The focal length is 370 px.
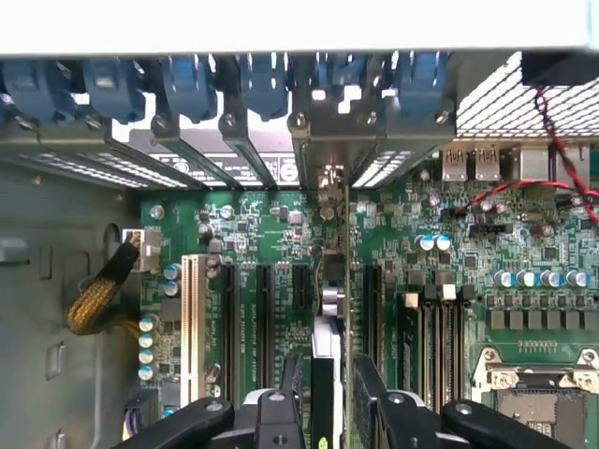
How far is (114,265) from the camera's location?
160 millimetres

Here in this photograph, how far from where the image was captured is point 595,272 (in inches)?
8.28

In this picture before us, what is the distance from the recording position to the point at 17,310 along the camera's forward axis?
0.137 meters

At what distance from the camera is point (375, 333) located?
0.682ft

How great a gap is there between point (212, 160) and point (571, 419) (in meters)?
0.240

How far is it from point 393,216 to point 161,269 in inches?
5.53

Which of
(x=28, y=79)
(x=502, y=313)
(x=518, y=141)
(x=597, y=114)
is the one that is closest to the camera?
(x=28, y=79)

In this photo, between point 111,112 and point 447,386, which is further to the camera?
point 447,386

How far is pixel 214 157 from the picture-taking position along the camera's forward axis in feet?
0.470

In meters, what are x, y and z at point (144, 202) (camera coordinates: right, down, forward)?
(-0.092, -0.016, 0.219)

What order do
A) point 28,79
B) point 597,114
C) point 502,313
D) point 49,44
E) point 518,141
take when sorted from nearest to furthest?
point 49,44 → point 28,79 → point 597,114 → point 518,141 → point 502,313

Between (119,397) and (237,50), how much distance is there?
209 mm

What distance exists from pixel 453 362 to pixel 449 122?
154 millimetres

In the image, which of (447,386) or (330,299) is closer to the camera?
(330,299)

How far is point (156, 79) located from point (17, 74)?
0.110 ft

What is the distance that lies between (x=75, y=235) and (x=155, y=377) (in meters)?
0.097

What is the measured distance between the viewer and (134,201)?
0.225 m

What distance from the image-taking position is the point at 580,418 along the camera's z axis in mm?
207

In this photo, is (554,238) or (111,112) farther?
(554,238)

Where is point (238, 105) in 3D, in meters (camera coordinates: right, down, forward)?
(-0.017, -0.036, 0.106)

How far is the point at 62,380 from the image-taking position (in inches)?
6.39

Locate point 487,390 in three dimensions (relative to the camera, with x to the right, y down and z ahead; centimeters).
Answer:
(10.8, 9.3, 20.9)

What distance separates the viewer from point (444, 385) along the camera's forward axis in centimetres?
20.9
